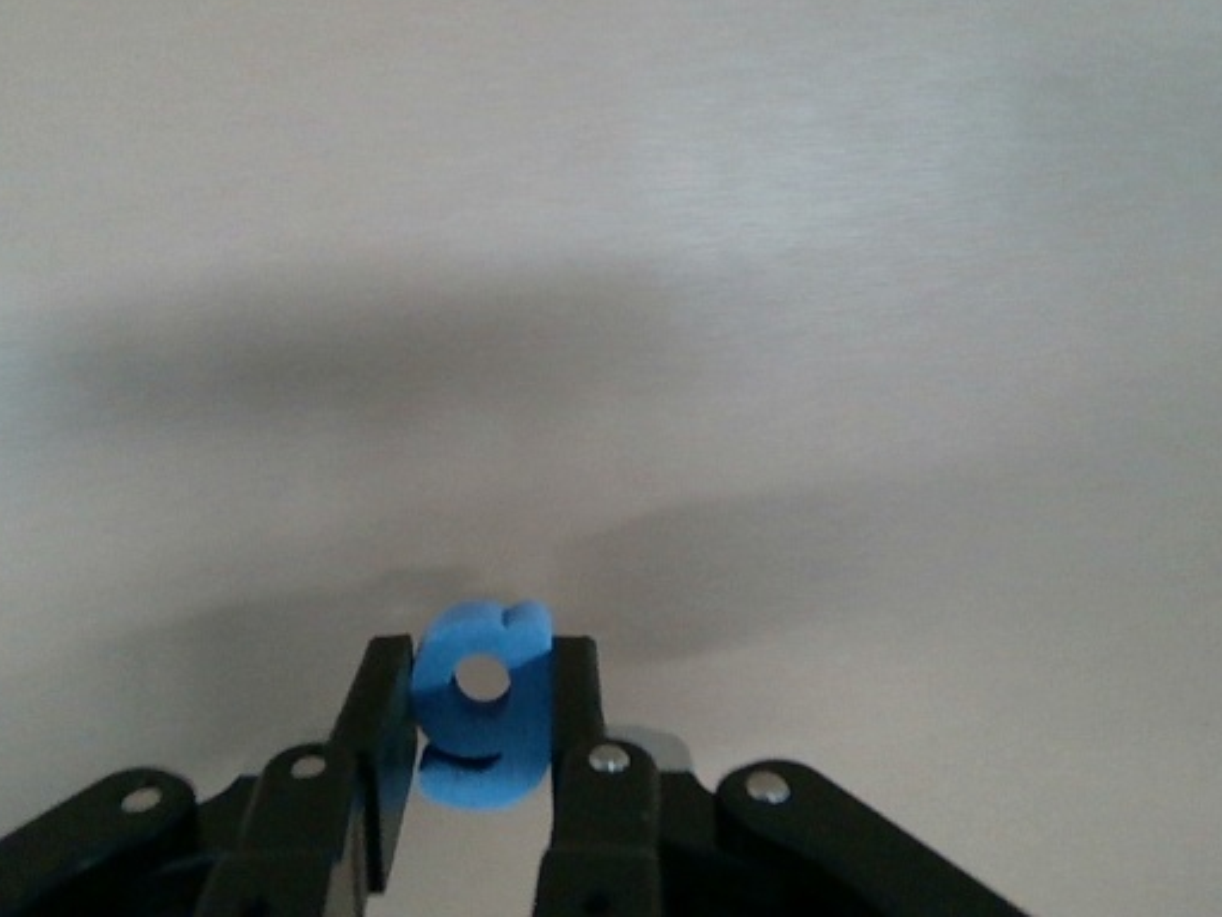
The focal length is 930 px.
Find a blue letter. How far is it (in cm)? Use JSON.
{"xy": [480, 708], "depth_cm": 14.3}
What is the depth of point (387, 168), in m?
0.184
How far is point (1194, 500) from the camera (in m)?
0.187
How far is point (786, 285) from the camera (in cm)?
18.5
